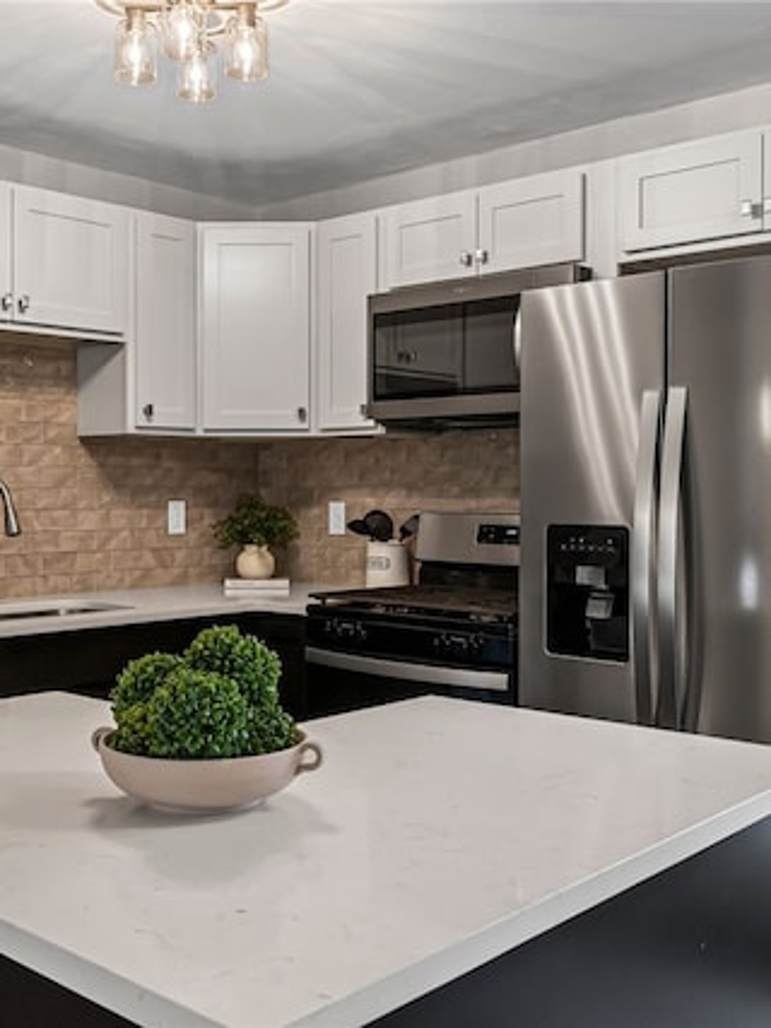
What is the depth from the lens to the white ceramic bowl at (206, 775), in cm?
123.8
